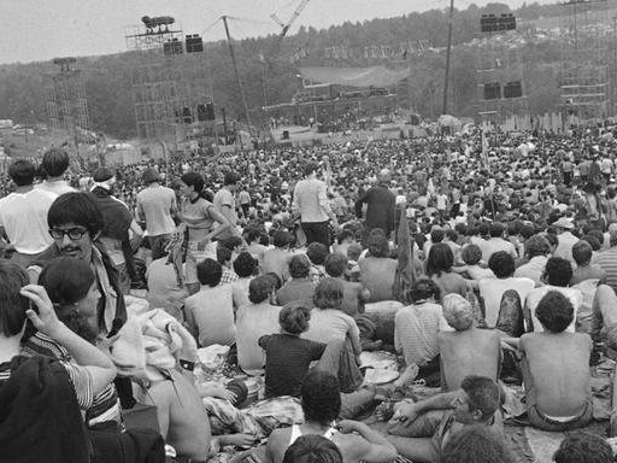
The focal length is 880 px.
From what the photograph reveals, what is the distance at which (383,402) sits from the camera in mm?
5360

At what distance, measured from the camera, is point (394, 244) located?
9.81 meters

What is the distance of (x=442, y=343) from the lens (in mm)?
4961

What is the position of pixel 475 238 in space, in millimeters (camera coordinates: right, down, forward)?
(1864, 74, 9901)

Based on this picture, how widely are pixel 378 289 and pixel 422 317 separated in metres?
2.01

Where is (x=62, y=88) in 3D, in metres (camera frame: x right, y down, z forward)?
(-21.87, -12.67, 78.29)

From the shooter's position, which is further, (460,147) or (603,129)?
(603,129)

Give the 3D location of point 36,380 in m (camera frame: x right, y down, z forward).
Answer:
(-0.76, 0.42, 2.47)

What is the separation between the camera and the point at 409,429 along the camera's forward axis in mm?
4673

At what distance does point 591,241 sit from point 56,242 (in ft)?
19.7

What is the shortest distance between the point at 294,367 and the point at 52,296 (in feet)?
7.96

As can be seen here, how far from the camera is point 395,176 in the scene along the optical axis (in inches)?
1075

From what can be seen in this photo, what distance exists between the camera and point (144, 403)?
12.8 ft

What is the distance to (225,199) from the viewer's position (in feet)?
28.2

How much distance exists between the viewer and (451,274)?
261 inches

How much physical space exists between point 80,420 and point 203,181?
5430 mm

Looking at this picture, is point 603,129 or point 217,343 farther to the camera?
point 603,129

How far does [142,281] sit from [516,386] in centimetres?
429

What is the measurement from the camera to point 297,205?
9984 mm

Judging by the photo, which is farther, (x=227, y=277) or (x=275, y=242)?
(x=275, y=242)

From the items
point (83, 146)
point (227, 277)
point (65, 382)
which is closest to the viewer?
point (65, 382)

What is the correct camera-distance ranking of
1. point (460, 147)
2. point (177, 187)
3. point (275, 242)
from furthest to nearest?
1. point (460, 147)
2. point (177, 187)
3. point (275, 242)

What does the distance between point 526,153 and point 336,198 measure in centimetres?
1419
